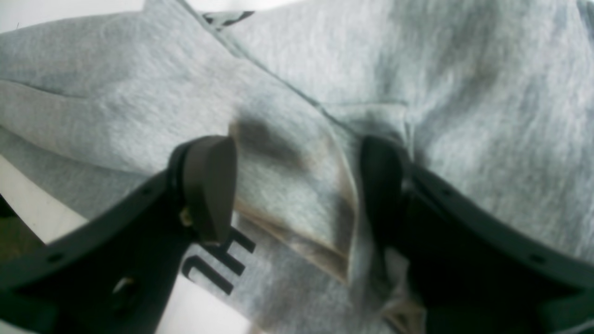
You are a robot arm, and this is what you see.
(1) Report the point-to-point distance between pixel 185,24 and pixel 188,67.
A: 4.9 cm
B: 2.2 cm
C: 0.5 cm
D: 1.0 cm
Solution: B
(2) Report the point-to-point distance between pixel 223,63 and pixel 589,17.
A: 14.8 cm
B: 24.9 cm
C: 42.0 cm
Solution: A
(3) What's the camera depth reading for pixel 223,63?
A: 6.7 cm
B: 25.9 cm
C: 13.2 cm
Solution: C
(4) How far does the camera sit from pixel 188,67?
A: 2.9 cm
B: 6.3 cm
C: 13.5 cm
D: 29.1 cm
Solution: C
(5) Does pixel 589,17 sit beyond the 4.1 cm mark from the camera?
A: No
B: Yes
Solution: B
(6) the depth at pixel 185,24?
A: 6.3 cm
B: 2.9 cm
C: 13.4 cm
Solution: C
